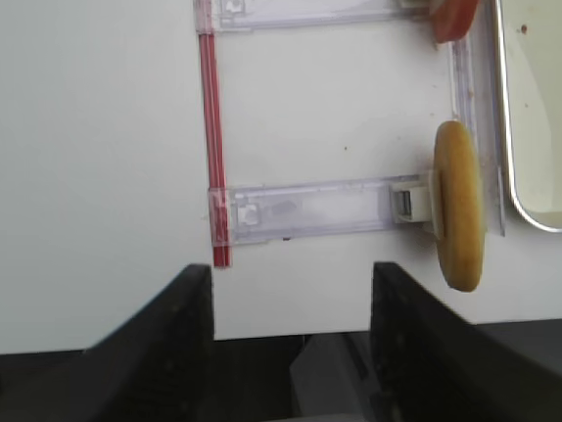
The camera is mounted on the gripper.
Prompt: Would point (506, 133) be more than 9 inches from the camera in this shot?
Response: Yep

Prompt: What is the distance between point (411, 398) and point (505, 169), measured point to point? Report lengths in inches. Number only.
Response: 9.9

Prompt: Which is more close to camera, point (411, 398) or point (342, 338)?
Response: point (411, 398)

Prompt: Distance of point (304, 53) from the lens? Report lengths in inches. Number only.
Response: 12.4

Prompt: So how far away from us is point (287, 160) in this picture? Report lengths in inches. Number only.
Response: 12.5

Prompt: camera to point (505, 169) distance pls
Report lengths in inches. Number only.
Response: 11.9

